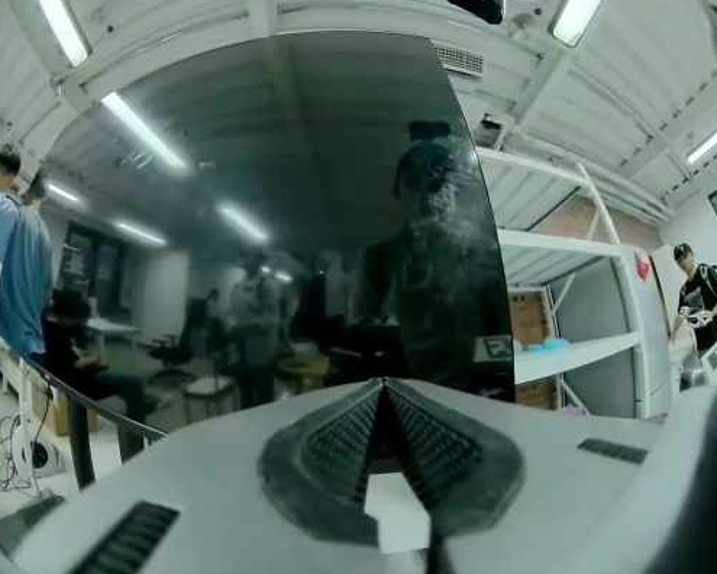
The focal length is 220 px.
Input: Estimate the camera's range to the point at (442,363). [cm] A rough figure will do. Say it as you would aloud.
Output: seventeen centimetres
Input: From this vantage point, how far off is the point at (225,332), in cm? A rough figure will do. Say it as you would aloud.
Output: eighteen centimetres
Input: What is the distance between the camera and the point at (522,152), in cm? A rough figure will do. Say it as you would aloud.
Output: one hundred thirty-one centimetres
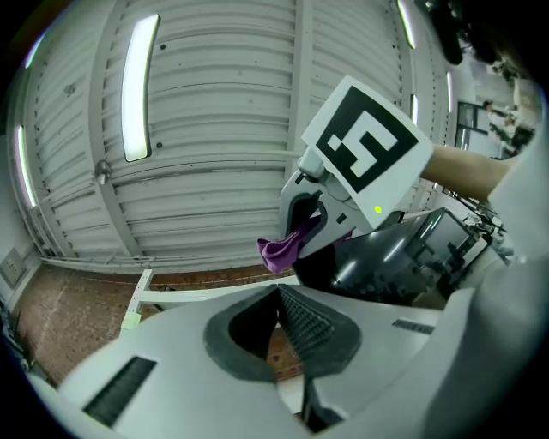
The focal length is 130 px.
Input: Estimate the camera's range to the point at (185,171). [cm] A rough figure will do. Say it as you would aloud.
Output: one hundred six centimetres
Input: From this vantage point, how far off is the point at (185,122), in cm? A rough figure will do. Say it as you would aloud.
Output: eighty-three centimetres
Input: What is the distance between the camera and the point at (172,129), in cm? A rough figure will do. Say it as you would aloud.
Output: eighty-two centimetres
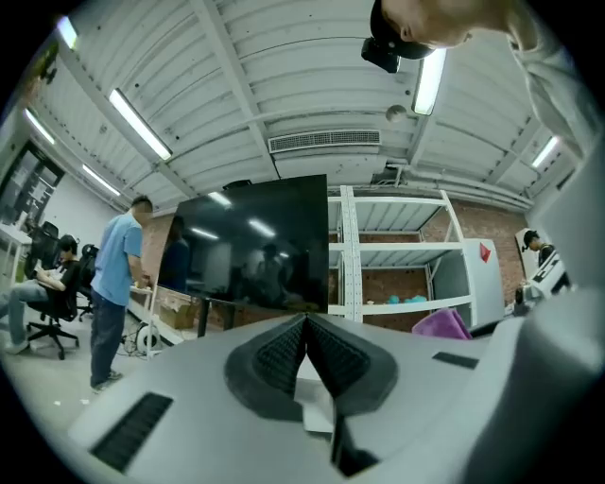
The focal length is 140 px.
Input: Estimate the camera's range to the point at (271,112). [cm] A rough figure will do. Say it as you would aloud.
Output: one hundred nine centimetres
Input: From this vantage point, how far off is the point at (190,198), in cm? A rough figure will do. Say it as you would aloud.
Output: two hundred forty-three centimetres
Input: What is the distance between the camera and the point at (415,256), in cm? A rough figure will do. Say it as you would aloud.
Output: one hundred thirteen centimetres
